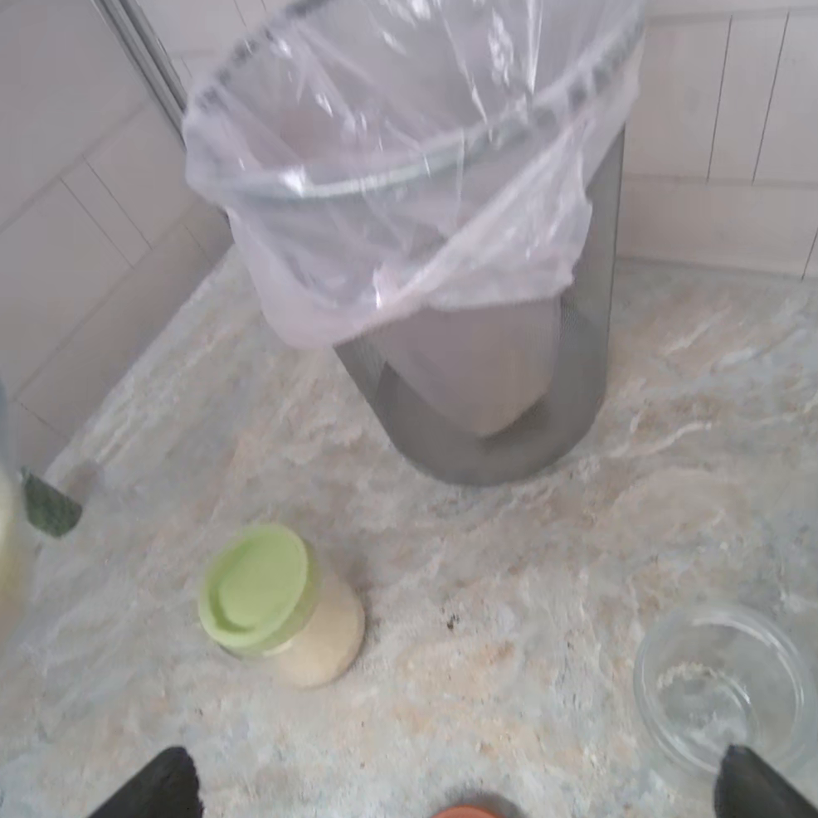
**Would a rule saying the gripper must be to the left of the jar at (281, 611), in the camera's view, be satisfied?
[A] no [B] yes**
A

**Which side edge of the image, left or right, would the jar reach first if pushed sideways along the shortest route out?
[A] left [B] right**
A

